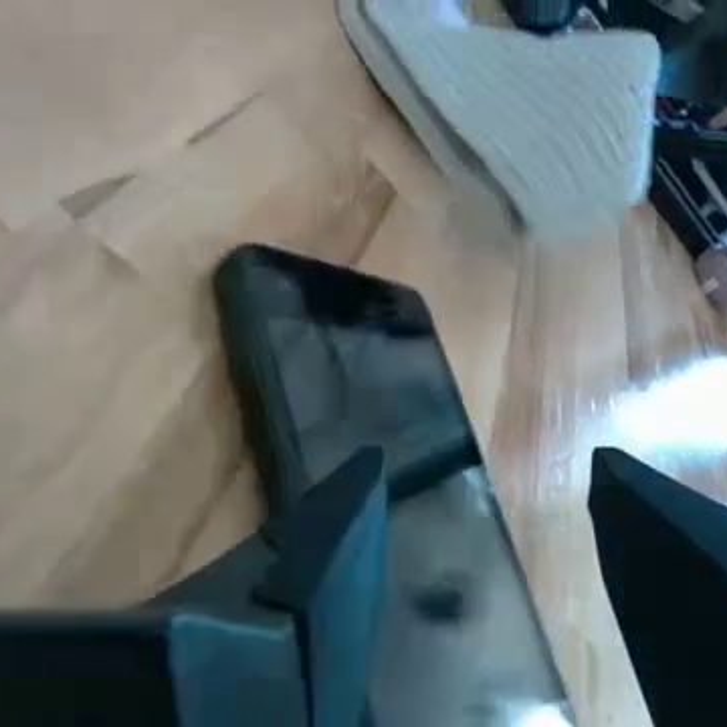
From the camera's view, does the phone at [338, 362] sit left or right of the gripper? Left.
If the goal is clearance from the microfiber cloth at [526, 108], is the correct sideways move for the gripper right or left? Left.
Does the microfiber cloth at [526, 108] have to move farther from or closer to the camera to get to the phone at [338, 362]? Closer.
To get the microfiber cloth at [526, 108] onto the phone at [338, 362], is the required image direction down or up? Down.
